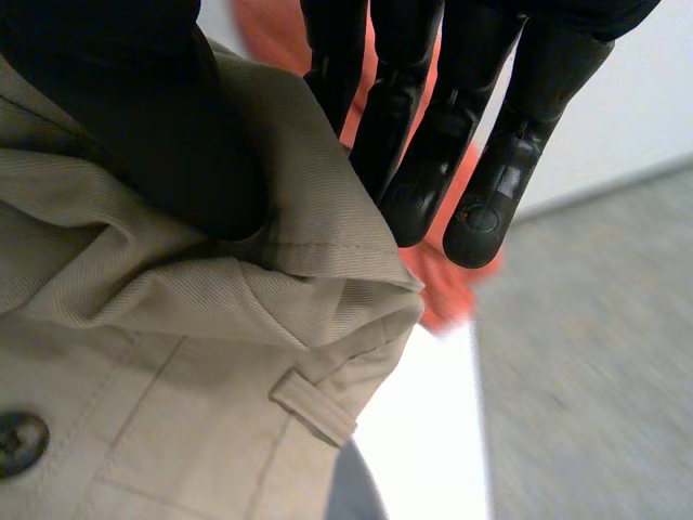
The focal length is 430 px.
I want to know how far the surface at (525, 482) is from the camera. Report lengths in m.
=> Around 0.503 metres
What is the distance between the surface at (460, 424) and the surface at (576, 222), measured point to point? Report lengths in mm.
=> Around 428 millimetres
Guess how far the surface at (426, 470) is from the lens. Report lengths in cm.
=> Around 37.5 centimetres
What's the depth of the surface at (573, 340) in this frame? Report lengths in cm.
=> Around 58.7 centimetres
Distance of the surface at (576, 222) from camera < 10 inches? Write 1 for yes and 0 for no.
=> 0
